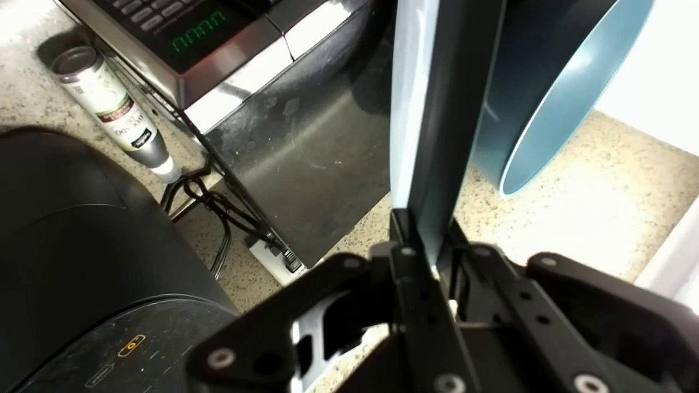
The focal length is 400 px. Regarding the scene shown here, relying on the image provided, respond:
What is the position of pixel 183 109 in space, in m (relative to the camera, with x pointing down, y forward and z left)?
(-0.060, 0.271, 0.114)

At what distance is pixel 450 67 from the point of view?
4.10 inches

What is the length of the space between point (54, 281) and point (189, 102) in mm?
197

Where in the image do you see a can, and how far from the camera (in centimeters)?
(117, 109), 47.2 centimeters

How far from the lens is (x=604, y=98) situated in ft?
2.148

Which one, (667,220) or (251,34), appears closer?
(251,34)

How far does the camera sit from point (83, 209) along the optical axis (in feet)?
1.280

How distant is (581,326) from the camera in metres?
0.110

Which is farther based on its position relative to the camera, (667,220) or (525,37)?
(667,220)

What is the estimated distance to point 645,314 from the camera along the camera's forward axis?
0.097 metres

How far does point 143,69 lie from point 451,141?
269mm

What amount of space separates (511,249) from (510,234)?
0.022 metres

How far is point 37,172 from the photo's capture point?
0.406m

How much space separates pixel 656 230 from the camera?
1.820 ft

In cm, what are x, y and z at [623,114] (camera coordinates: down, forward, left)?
(-13.4, 64.4, -43.6)

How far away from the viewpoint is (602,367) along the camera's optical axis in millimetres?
72

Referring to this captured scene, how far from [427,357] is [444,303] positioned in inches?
0.89

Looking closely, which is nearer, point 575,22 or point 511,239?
point 575,22
